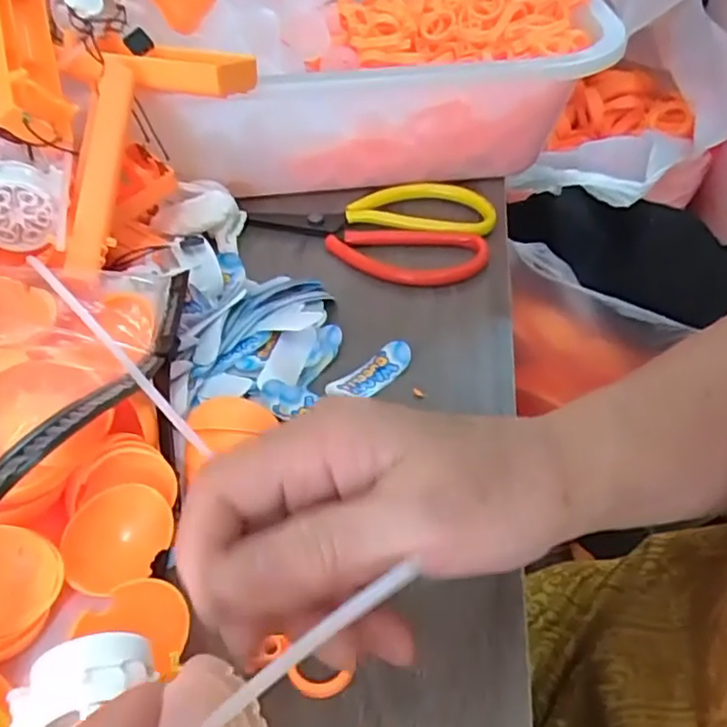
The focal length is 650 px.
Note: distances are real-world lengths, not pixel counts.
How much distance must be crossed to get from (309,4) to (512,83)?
156 mm

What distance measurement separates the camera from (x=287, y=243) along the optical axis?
40.1 cm

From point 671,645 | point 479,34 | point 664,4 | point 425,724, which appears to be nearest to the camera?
point 425,724

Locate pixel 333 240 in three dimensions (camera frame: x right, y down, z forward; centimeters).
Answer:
(-1.8, -7.2, 38.7)

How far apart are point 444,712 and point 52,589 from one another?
0.138 m

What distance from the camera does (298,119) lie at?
36.8 cm

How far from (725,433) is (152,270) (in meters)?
0.263

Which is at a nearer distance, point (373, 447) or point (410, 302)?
point (373, 447)

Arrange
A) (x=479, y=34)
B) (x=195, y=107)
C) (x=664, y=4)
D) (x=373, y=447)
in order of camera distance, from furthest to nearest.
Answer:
(x=664, y=4) > (x=479, y=34) > (x=195, y=107) > (x=373, y=447)

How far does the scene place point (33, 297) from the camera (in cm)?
26.8

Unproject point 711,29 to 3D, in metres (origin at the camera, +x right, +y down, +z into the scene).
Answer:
(0.362, -0.348, 0.682)

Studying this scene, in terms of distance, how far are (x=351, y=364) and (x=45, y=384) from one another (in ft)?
0.457

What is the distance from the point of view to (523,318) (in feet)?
1.854

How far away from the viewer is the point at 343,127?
0.380 metres

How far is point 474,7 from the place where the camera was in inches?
16.41

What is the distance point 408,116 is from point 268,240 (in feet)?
0.362

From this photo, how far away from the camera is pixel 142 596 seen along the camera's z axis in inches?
8.83

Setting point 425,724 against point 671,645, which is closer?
point 425,724

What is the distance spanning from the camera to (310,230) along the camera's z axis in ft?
1.292

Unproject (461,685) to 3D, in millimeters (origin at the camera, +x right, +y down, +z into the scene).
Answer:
(33, 109, 219)

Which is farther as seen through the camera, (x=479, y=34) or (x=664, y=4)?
(x=664, y=4)

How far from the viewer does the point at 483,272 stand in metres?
0.368

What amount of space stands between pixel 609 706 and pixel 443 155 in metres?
0.309
